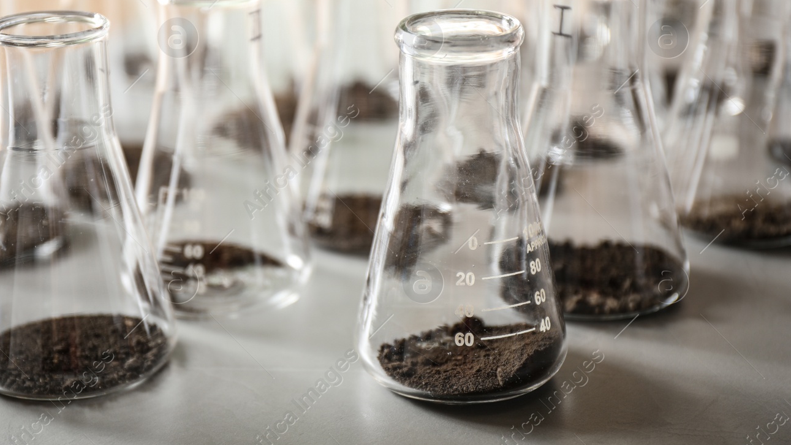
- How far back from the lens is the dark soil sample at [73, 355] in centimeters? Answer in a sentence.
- In camera coordinates, the dark soil sample at [73, 355] has a depth of 48.3 cm.
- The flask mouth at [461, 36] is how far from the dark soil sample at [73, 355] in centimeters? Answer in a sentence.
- distance from the dark soil sample at [73, 355] to the flask mouth at [461, 36] is roughly 15.2 cm
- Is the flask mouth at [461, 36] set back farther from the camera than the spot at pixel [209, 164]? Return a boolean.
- False
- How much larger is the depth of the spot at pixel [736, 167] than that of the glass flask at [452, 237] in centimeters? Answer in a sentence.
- Relative to the glass flask at [452, 237], the spot at pixel [736, 167] is further back by 10.2 cm.
